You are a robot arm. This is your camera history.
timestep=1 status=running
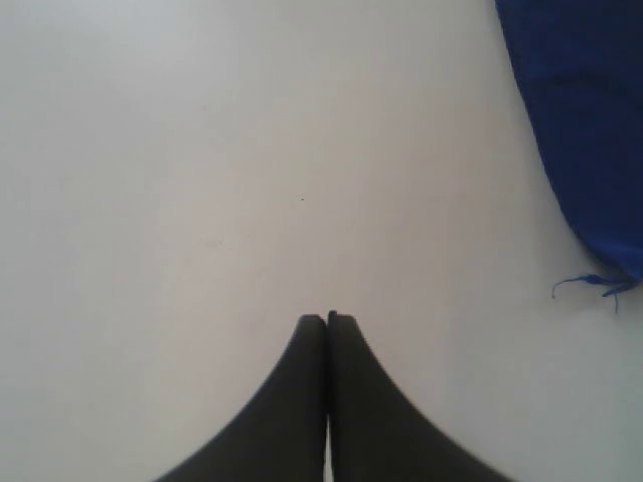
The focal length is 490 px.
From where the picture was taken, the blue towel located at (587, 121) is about 29.2 cm away.
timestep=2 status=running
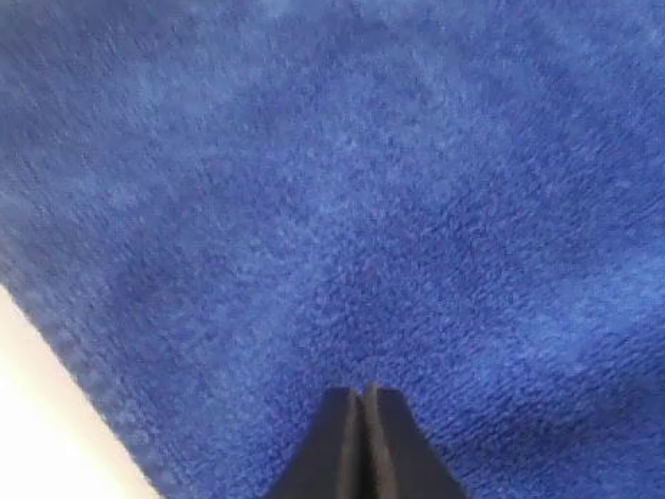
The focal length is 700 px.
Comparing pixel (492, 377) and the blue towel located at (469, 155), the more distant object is the blue towel located at (469, 155).
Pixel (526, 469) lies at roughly 13.6 cm from the camera.
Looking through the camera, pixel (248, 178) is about 16.0 cm away.
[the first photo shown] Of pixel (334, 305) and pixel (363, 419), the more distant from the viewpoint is pixel (334, 305).
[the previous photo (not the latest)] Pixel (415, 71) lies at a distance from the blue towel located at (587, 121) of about 10.5 cm.
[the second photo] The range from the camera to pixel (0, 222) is 14.9 cm.
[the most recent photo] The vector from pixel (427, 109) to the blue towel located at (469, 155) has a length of 1.6 cm.
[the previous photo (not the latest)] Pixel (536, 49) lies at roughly 30.1 cm from the camera.
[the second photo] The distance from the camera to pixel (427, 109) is 17.1 cm.
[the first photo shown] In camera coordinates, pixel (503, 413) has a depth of 27.1 cm.
